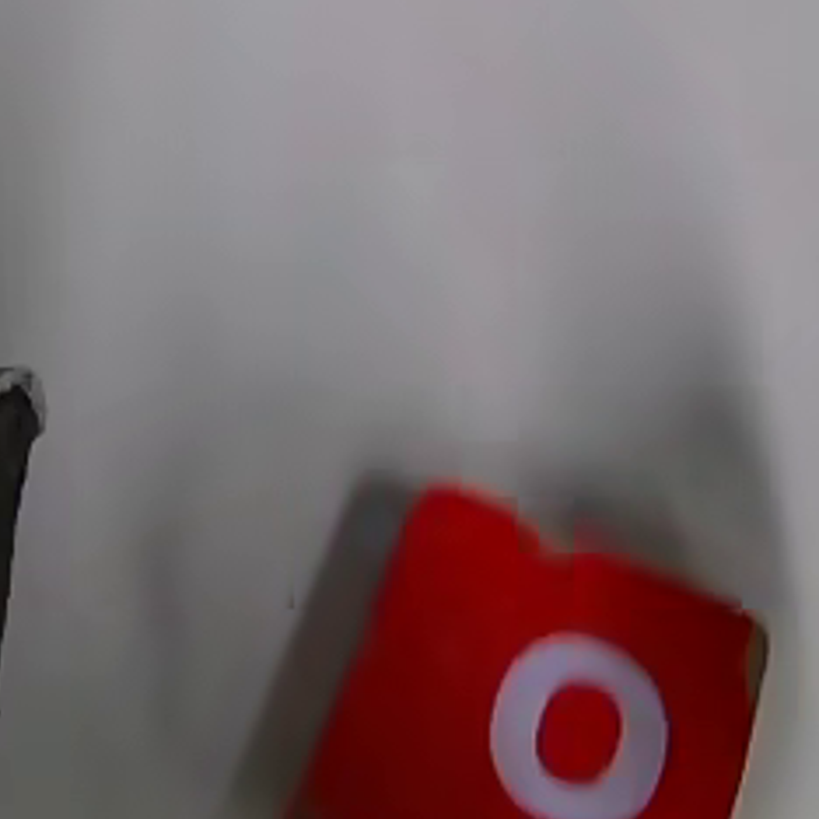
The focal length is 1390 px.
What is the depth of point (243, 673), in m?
0.113
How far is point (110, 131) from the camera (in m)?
0.136
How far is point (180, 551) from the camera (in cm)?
11.7
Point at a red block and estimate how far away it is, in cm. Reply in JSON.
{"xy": [530, 750], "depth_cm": 10.9}
